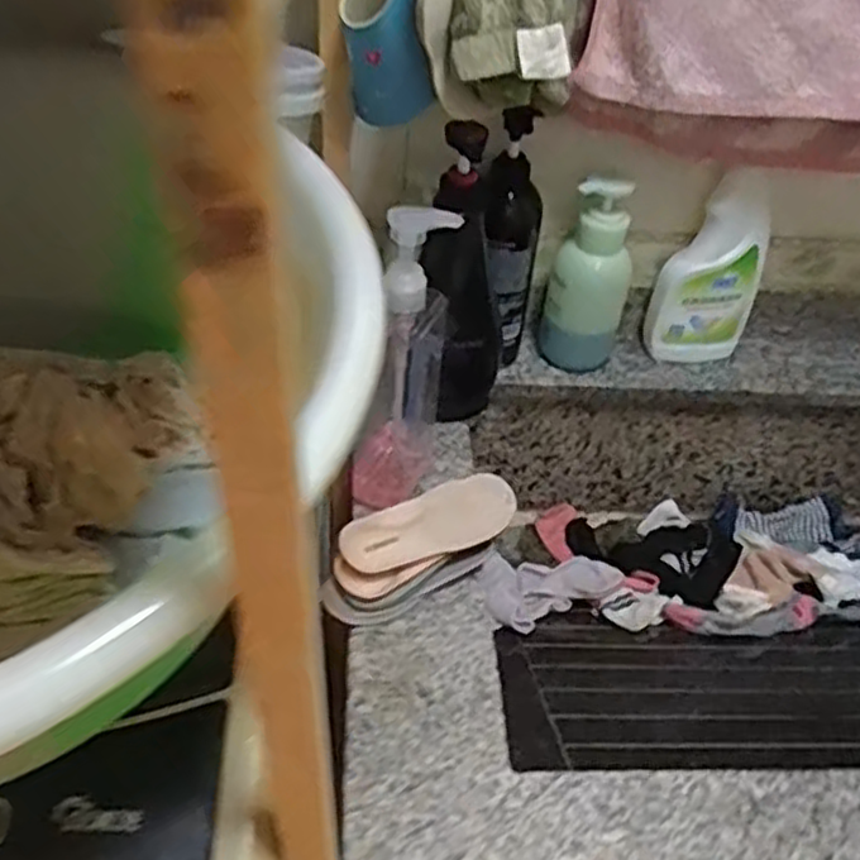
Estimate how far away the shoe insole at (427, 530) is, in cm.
66.6
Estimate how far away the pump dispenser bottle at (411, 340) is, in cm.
66.7
